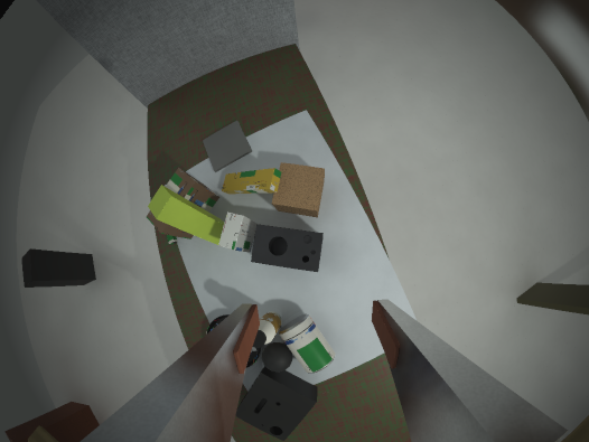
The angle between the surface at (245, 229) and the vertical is 1 deg.
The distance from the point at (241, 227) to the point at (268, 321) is 7 inches.
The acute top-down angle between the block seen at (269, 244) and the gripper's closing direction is 10 deg.
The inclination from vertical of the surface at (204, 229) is 16 deg.
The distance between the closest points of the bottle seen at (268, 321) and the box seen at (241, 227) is 5 inches.
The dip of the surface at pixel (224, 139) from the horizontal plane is 0 deg.
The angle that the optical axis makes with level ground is 78 deg.
